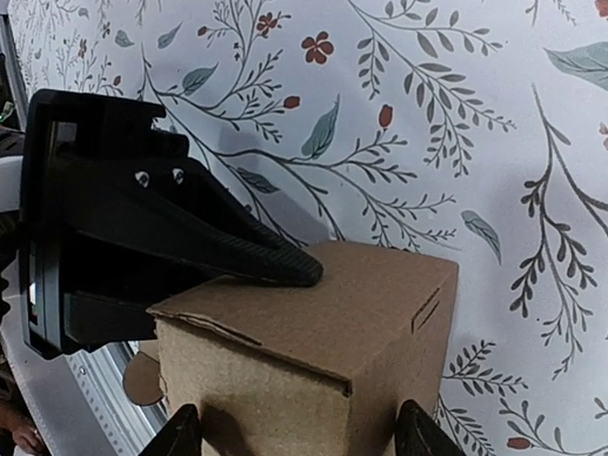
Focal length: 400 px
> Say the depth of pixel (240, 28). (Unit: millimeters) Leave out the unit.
198
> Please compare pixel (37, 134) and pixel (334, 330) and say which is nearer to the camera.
pixel (334, 330)
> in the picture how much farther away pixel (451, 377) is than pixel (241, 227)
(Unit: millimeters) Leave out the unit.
24
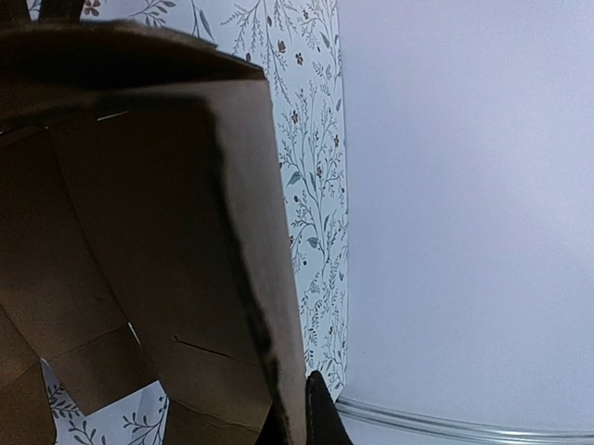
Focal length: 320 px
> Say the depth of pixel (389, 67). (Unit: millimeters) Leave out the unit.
423
